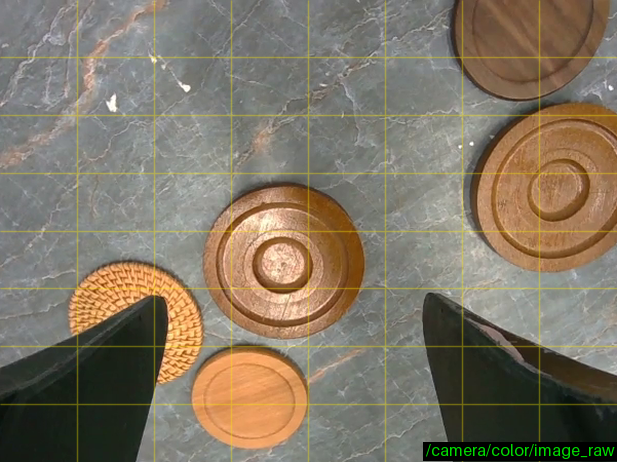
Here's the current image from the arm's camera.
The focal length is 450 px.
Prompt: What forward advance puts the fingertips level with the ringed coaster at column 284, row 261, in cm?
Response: 10.7 cm.

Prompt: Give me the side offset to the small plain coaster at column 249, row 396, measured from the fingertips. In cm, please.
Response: 3.5 cm to the left.

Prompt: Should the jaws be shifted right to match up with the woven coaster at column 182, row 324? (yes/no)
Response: No.

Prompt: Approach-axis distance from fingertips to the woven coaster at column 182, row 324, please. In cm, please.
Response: 8.1 cm.

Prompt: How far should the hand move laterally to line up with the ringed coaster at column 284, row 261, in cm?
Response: 0.7 cm to the left.

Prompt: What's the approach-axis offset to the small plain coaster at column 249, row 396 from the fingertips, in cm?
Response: 4.7 cm.

